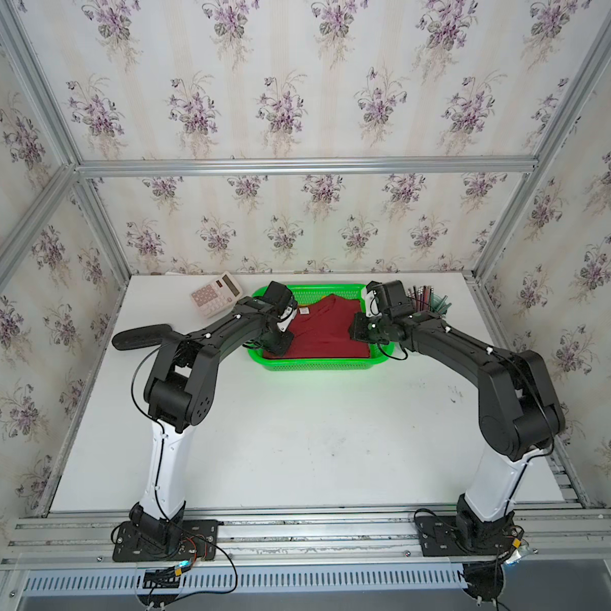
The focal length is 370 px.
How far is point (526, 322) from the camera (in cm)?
107.2
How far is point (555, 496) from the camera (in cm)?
81.2
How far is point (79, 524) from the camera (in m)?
0.78
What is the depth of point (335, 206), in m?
1.10
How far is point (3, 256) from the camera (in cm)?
71.9
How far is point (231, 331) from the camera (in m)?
0.65
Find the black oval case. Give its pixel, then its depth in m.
(137, 337), 1.032 m
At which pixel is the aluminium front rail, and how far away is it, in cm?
(568, 532), 77.2 cm
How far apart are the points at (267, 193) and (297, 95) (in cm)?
26.6
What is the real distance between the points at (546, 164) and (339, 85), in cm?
56.6
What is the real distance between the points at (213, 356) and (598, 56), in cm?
98.4
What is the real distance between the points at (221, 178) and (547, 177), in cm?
86.1
